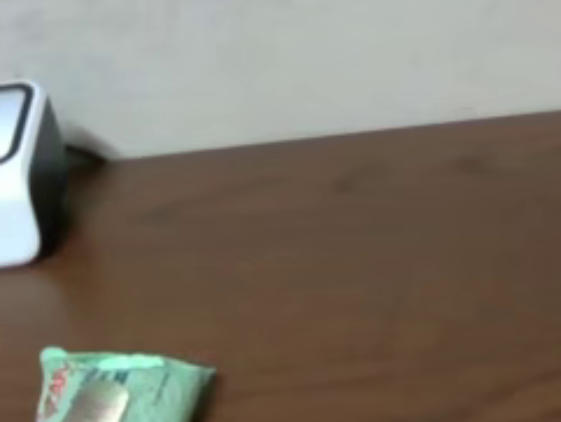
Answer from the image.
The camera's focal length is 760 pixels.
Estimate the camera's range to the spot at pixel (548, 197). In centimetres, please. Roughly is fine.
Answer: approx. 48 cm
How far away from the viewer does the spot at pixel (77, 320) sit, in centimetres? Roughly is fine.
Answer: approx. 44 cm
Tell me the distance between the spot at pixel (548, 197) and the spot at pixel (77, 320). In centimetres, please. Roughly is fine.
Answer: approx. 30 cm
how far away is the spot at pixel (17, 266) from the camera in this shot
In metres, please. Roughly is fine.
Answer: approx. 0.51 m
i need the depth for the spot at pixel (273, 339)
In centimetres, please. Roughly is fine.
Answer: approx. 40 cm
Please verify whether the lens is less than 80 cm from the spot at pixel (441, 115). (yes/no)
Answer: yes
